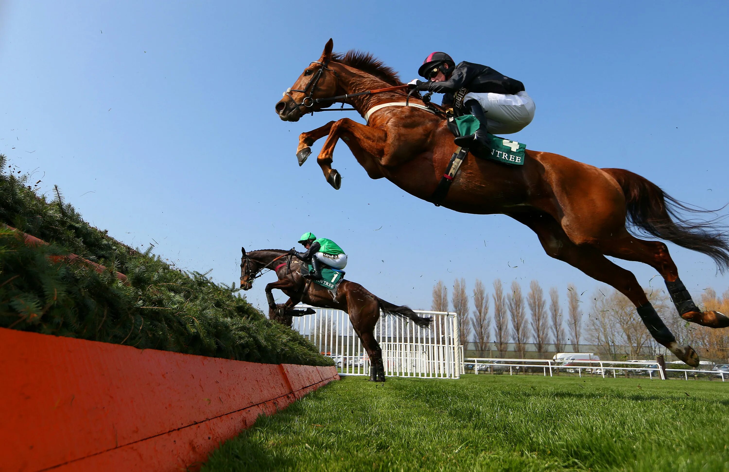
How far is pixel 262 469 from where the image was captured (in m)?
1.71

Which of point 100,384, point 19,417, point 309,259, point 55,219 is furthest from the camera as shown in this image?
point 309,259

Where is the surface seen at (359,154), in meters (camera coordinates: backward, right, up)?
(-4.11, -0.04, 0.77)

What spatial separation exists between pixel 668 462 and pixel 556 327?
144 feet

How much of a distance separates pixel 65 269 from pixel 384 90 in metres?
3.51

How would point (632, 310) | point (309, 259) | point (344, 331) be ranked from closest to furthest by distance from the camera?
point (309, 259) < point (344, 331) < point (632, 310)

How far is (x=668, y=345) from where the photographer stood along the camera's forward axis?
4129 mm

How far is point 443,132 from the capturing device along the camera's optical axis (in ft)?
13.3

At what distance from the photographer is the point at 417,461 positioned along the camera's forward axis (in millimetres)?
1852

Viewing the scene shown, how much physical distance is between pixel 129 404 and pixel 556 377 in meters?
17.5

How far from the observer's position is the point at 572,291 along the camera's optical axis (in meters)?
5.84

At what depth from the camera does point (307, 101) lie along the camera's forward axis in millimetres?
4562

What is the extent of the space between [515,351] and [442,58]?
4046 cm

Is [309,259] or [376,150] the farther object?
[309,259]

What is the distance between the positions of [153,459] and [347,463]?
73 cm

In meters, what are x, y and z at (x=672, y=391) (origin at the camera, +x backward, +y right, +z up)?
(-8.05, 5.69, -2.88)

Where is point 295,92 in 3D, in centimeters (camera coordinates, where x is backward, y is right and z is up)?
(-459, -73, 152)

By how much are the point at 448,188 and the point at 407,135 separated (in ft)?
2.01

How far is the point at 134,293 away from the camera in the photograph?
213cm

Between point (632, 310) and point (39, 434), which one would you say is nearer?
point (39, 434)

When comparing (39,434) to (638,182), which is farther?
(638,182)

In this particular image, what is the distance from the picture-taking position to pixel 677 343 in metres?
4.12

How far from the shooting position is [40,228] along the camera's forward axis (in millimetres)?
2648
